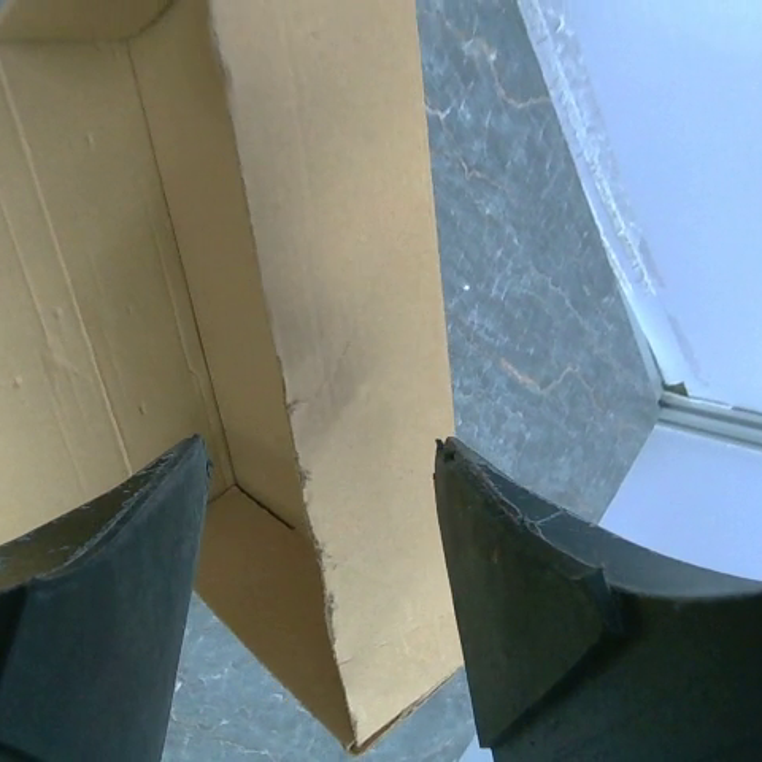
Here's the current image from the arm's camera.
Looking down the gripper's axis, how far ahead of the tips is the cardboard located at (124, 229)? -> ~16.9 centimetres
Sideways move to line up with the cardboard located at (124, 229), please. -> left: 9.7 centimetres
